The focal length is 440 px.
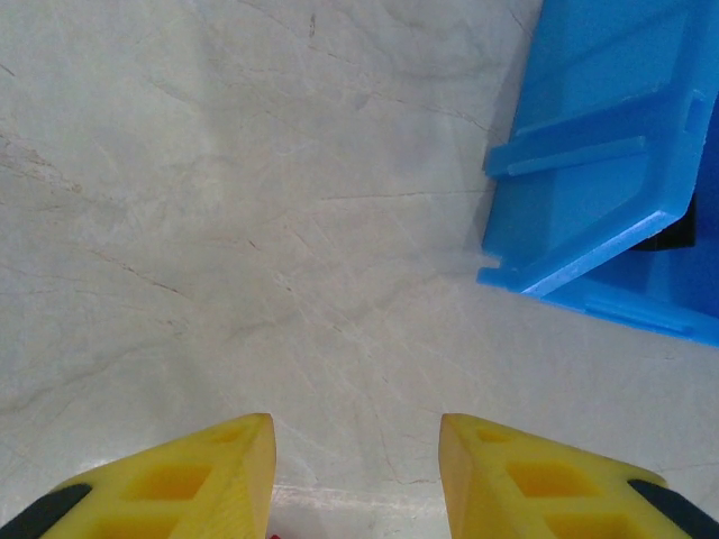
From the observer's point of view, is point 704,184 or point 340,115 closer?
point 340,115

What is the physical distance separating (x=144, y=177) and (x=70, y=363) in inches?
3.41

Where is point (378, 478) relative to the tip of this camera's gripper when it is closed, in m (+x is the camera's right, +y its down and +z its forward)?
(0.013, 0.078, 0.146)

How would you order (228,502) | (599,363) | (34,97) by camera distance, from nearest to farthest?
(228,502) < (34,97) < (599,363)

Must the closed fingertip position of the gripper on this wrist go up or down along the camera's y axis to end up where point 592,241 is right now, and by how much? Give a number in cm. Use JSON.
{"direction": "up", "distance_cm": 4.6}

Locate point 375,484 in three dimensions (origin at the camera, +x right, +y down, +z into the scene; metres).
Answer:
(0.012, 0.116, 0.239)

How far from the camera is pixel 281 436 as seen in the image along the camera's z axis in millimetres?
221

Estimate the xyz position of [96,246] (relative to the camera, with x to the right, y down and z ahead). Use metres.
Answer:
(-0.111, -0.011, 0.188)

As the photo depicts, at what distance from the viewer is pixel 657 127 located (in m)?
0.142

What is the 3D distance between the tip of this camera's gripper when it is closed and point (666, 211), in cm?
12.1

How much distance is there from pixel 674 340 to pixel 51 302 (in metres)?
0.367

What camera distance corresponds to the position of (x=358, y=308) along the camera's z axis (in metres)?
0.227

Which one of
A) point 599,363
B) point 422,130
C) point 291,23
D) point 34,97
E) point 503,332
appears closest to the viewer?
point 34,97

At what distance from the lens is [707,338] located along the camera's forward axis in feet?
0.745

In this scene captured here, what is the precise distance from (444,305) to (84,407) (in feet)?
0.591

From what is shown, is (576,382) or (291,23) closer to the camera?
(291,23)

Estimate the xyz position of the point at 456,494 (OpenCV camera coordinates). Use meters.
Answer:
(0.019, 0.041, 0.081)

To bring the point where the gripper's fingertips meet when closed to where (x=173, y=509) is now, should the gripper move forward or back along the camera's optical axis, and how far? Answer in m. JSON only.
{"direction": "back", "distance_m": 0.035}

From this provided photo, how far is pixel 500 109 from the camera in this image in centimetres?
24.2

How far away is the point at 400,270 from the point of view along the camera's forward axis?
0.762 feet

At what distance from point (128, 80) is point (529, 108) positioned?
192mm

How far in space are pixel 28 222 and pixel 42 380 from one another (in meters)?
0.067

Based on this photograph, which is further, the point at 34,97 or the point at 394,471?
the point at 394,471

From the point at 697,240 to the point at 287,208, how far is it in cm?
24.2

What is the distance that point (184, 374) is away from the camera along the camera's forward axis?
0.204m

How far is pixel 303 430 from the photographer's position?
224mm

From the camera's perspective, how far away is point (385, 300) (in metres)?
0.231
